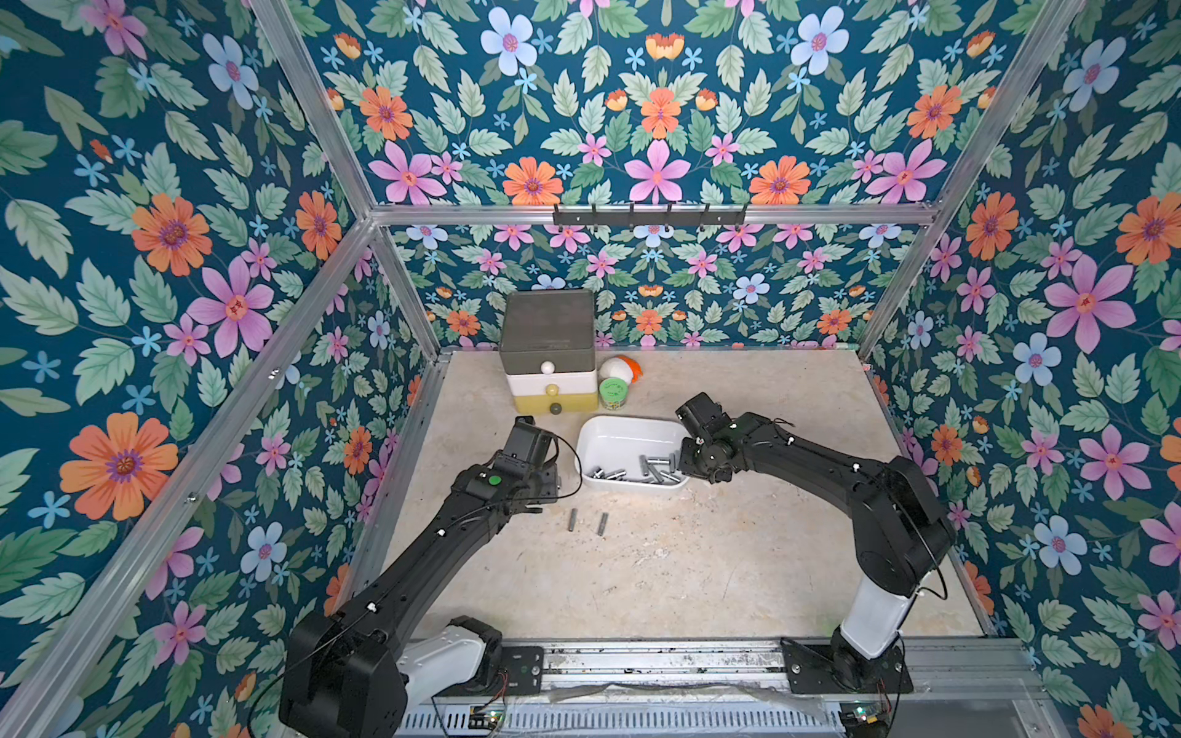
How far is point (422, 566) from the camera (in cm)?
46.9
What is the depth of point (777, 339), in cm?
124.7
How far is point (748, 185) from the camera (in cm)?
92.0
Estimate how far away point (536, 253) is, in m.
1.040
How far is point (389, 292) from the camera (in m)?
1.071
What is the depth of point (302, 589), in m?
0.780
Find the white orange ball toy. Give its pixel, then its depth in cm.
(622, 367), 112.7 cm
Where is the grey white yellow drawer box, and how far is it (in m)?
(548, 347), 0.942 m
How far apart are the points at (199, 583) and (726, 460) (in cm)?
74.1
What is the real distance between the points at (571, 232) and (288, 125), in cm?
51.7
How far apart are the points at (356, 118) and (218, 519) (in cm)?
70.8
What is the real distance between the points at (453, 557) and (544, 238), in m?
0.704
